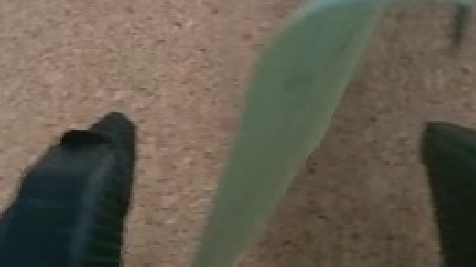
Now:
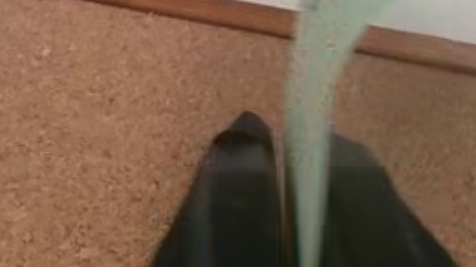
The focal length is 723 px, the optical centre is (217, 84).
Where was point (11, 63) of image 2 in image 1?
out of view
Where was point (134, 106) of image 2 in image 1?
out of view
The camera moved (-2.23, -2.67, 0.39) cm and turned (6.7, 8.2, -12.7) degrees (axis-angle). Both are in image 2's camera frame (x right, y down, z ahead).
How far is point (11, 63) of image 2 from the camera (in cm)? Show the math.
Same point in image 1: out of view, so can't triangulate
Depth ≈ 24.4 cm
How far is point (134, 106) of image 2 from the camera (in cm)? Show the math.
Same point in image 1: out of view, so can't triangulate
Depth ≈ 22.9 cm
